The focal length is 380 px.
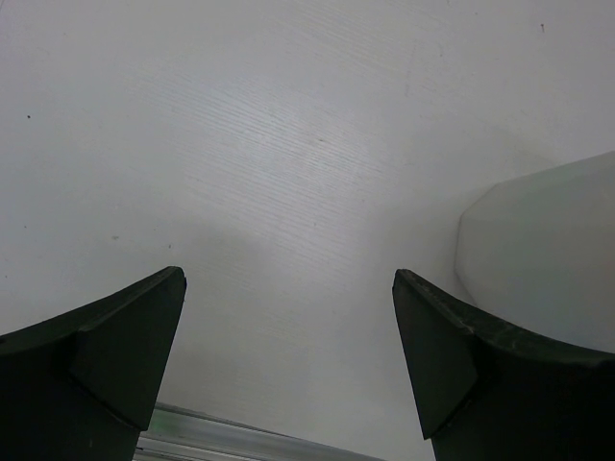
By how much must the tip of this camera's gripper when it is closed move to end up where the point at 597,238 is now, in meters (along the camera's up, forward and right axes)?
(0.014, 0.091, 0.197)

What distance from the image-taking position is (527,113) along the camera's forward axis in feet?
1.413

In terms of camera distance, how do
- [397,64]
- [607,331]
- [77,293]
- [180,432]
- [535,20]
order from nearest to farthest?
[607,331] < [77,293] < [180,432] < [397,64] < [535,20]

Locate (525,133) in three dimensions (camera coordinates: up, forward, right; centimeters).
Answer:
(11.6, 43.1, 25.9)

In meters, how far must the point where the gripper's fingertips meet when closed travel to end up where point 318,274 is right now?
0.240

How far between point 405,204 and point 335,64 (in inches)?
6.34

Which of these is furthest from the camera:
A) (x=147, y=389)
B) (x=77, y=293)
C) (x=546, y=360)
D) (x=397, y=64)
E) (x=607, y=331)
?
(x=397, y=64)

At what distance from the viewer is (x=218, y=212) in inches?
14.41

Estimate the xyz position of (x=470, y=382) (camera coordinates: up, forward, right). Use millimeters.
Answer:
(-32, 81, 37)

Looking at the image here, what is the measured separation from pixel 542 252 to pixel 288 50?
0.958 ft

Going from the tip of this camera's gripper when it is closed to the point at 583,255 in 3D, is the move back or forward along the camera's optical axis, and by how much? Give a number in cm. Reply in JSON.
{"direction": "forward", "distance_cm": 9.9}

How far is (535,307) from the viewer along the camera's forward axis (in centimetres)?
29.6

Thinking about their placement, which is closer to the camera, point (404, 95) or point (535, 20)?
point (404, 95)

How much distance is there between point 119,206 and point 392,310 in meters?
0.293

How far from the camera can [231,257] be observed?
36.9cm

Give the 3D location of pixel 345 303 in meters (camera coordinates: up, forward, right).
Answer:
(-0.073, 0.393, 0.047)

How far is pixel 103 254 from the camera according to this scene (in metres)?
0.346

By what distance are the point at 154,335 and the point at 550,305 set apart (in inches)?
11.12

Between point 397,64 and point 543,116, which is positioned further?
point 543,116

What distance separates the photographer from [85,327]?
0.285 feet

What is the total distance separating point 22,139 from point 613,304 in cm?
46.6

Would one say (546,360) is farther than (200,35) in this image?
No

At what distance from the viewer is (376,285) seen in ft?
1.310

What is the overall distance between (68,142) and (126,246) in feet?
0.348

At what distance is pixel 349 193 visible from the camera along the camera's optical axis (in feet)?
1.284

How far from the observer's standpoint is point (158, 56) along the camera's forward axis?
351mm

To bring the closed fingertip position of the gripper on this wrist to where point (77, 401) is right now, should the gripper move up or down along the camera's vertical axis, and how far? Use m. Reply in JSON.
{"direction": "down", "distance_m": 0.020}
